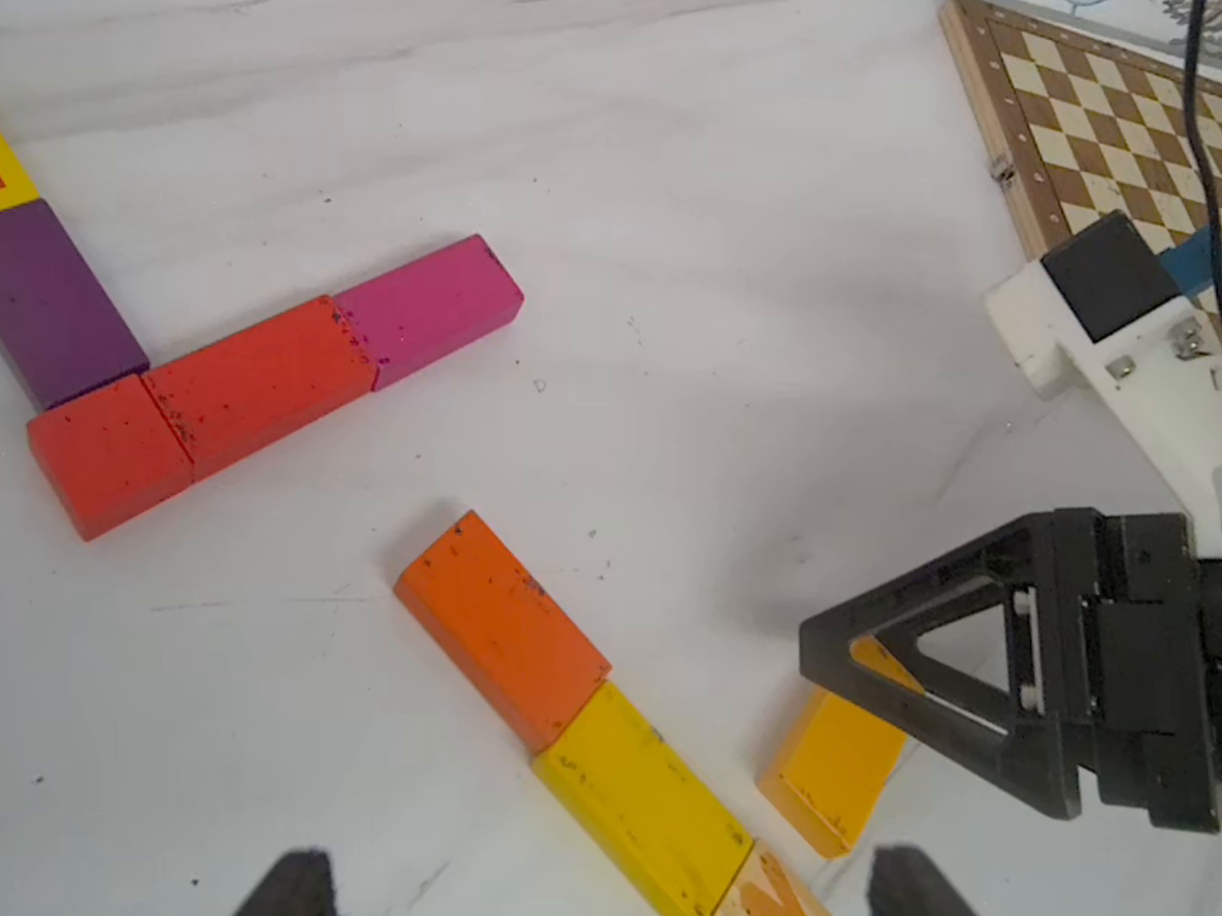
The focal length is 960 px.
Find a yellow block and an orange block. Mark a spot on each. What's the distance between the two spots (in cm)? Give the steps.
Yellow block: pixel (612, 770), depth ≈ 26.0 cm
Orange block: pixel (470, 592), depth ≈ 26.9 cm
Gap in the image plane ≈ 5.9 cm
Depth gap = 26.9 − 26.0 = 0.9 cm
Straight-line distance = √(gap in the image plane² + depth gap²) = √(5.9² + 0.9²) = 6.0 cm
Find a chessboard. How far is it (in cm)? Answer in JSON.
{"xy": [1077, 100], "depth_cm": 54.9}
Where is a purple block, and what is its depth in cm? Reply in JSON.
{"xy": [34, 290], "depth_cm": 26.4}
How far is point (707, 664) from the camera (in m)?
0.303
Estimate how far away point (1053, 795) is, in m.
0.222
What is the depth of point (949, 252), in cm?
45.8
